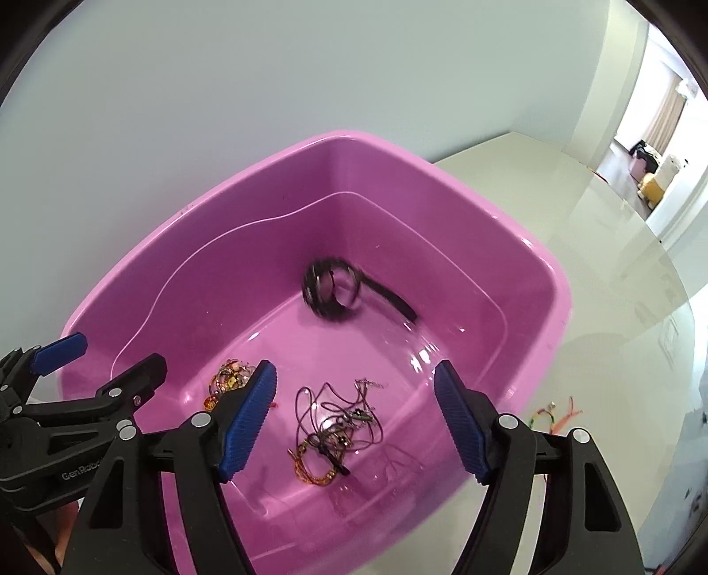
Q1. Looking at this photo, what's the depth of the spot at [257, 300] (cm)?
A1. The depth of the spot at [257, 300] is 29.8 centimeters.

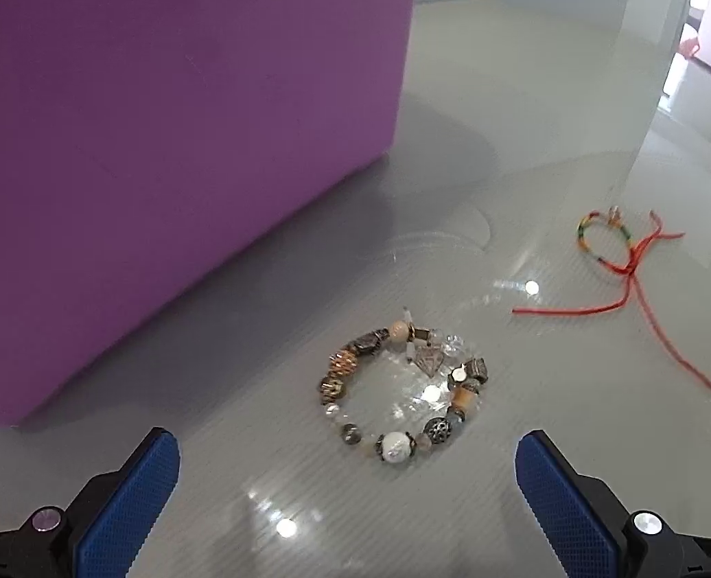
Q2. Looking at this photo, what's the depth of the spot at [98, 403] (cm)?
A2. The depth of the spot at [98, 403] is 16.2 centimeters.

